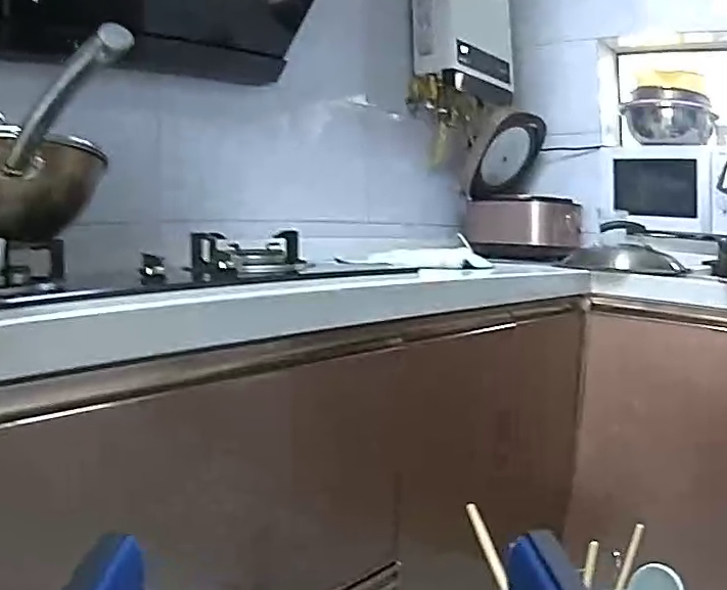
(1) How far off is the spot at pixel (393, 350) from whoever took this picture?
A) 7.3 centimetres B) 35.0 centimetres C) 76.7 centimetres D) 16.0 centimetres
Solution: C
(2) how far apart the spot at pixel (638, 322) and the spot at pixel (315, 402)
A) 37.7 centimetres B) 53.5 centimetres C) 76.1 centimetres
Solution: C
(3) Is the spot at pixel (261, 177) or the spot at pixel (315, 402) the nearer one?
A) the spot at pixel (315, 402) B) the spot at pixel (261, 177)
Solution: A
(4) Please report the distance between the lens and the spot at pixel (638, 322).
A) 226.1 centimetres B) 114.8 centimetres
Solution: B
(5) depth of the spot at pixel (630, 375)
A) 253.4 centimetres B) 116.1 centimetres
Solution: B
